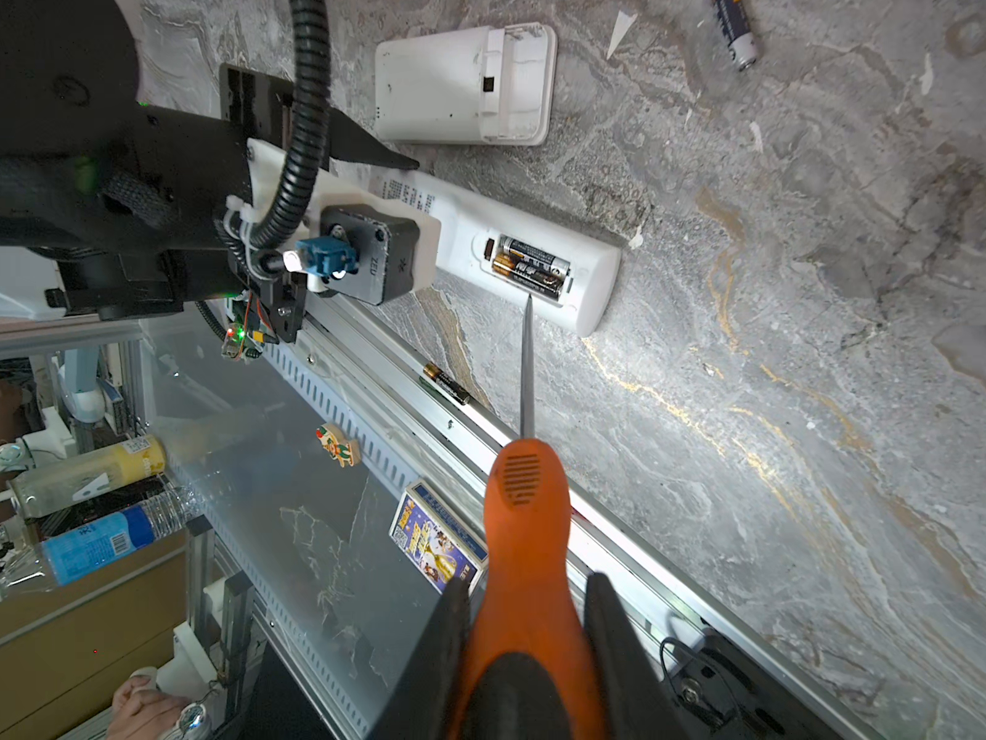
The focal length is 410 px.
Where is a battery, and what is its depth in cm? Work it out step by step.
Pixel: (533, 255)
Endpoints: (500, 242), (568, 271)
Size in pixels = √((568 − 500)² + (271 − 242)²) = 74 px
Actual size ≈ 4.3 cm
Depth = focal length × actual size ÷ size in pixels = 410 × 4.3 ÷ 74 = 23.8 cm
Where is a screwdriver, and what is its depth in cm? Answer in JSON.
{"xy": [525, 620], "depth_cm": 7.0}
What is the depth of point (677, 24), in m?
0.19
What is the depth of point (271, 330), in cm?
41.7
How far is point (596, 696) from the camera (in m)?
0.06
